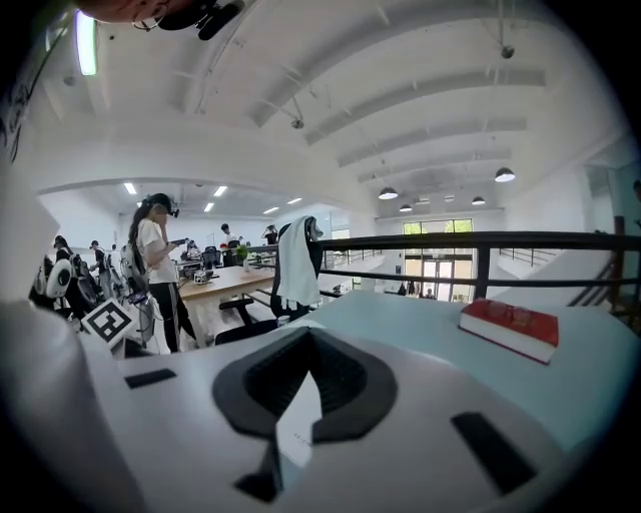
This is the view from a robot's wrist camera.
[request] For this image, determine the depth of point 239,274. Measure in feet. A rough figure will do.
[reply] around 5 ft
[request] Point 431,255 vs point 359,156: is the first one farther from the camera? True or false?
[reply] true
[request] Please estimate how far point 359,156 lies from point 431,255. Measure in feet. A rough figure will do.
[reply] around 15 ft
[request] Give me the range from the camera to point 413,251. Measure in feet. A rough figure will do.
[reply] around 18 ft
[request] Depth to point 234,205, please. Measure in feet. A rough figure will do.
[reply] around 17 ft
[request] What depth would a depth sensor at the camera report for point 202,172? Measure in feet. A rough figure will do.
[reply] around 7 ft
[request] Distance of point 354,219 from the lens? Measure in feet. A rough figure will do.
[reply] around 17 ft
